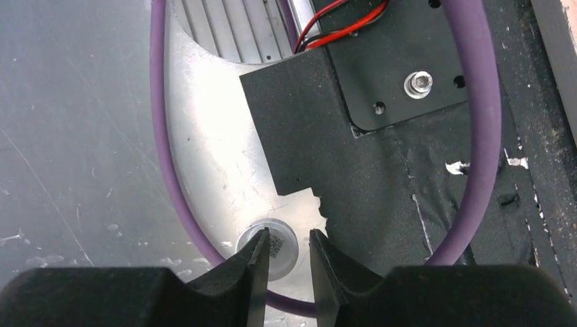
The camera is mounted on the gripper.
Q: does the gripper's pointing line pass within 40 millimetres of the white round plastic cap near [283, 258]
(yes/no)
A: Yes.
